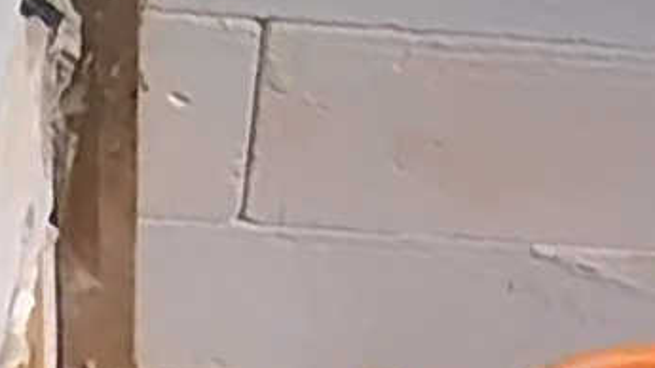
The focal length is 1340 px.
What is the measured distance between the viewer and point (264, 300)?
113.9 centimetres

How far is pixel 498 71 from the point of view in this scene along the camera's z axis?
0.974 m

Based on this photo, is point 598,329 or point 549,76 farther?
point 598,329

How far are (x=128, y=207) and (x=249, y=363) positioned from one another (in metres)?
0.225

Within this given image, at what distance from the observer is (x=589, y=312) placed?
45.22 inches

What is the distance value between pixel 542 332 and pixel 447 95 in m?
0.274

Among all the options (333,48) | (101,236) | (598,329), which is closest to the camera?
(333,48)

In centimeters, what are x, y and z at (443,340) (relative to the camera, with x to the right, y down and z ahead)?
(10.2, 13.7, 118.3)

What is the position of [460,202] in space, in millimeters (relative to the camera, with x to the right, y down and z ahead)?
(106, 14, 1074)

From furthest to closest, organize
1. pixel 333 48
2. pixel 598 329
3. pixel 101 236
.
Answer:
pixel 598 329
pixel 101 236
pixel 333 48

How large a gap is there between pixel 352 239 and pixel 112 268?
196 millimetres

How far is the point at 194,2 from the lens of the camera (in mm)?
930

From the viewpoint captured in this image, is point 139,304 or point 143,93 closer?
point 143,93

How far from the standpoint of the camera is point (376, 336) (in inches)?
46.38

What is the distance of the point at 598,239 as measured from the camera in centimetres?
110.4

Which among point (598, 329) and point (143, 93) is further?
point (598, 329)

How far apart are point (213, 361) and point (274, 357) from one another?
0.177ft

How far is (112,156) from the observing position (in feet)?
3.244

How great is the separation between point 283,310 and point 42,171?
282mm

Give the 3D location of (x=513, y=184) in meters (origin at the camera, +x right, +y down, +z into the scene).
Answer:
(0.147, 0.001, 1.060)

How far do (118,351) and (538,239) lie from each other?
1.227 ft

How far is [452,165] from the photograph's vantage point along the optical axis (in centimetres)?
104.9

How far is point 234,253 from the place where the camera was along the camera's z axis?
109.1cm
